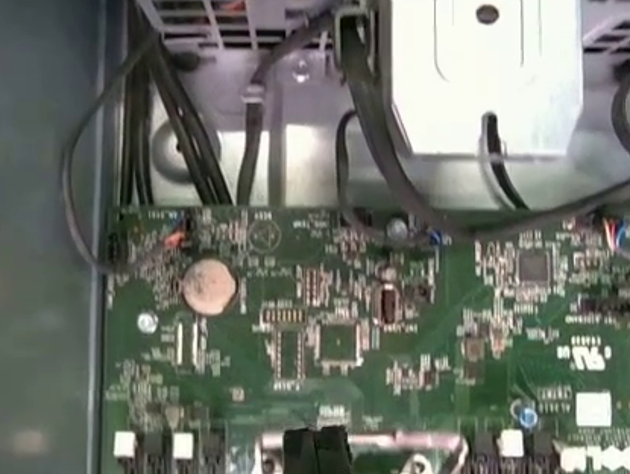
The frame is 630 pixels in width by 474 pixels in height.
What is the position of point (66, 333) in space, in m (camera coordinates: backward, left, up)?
(-0.194, 0.082, -0.032)

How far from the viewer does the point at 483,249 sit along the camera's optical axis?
23.5cm

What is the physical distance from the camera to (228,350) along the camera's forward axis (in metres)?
0.229

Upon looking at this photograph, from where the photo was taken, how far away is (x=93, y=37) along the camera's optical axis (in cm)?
21.1

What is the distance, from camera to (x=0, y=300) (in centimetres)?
14.7

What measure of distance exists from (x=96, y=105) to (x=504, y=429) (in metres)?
0.186

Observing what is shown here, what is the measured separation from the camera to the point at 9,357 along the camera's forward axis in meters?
0.154

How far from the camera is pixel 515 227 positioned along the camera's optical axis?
22.7 centimetres

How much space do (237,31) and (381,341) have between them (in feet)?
0.418

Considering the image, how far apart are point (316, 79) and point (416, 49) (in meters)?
0.099

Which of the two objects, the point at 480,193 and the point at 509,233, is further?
the point at 480,193

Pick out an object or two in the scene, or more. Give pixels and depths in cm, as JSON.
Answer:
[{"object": "metal drive bracket", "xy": [486, 31], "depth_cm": 15.2}]

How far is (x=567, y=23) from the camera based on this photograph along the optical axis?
152 mm

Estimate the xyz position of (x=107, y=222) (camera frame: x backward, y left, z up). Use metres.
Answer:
(-0.228, 0.080, 0.006)

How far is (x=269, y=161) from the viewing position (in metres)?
0.245

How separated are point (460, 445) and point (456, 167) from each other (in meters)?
0.108
